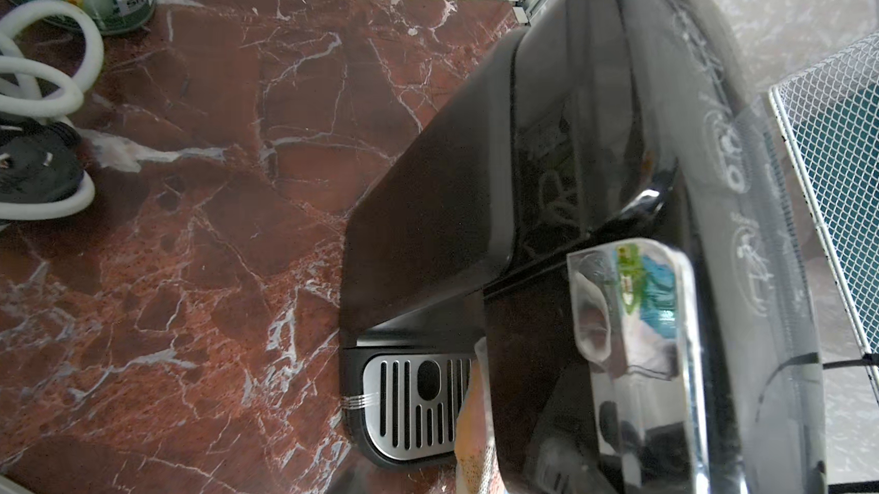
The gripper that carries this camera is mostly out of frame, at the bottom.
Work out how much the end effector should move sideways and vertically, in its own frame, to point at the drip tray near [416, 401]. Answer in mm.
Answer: left: 39 mm; down: 101 mm
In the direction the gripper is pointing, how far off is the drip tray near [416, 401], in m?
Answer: ~0.132 m
